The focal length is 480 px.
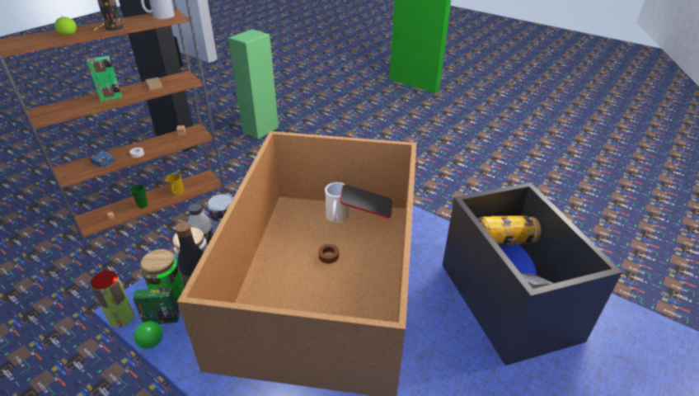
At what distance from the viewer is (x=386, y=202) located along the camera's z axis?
4.289 ft

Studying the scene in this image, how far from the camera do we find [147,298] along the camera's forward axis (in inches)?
39.68

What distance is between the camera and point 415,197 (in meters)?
2.522

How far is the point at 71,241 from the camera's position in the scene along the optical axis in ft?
7.343

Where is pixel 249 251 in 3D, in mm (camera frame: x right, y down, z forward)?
(-249, 132, 1183)

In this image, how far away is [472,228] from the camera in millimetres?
1019

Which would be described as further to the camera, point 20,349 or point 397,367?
point 20,349

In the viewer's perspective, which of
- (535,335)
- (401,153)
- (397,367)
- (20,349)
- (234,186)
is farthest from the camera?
(234,186)

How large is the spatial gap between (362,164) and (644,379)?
0.806 meters

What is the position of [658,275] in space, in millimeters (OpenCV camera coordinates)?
(1359, 339, 2094)

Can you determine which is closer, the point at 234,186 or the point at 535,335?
the point at 535,335

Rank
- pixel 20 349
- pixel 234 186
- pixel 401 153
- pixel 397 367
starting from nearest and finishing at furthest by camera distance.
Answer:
pixel 397 367, pixel 401 153, pixel 20 349, pixel 234 186

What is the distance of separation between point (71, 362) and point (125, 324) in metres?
0.911

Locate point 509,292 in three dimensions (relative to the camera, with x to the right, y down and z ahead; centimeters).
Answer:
(31.0, 18.2, 91.9)

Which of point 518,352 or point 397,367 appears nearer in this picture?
point 397,367

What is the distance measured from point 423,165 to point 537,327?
6.195 feet

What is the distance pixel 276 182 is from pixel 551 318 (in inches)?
31.75

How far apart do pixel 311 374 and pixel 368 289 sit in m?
0.282

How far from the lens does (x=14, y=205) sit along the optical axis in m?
2.449

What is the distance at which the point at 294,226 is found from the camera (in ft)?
4.339

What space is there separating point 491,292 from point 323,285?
0.395m

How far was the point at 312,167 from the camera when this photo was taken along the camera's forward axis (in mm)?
1344

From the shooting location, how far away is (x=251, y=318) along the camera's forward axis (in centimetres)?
83.6
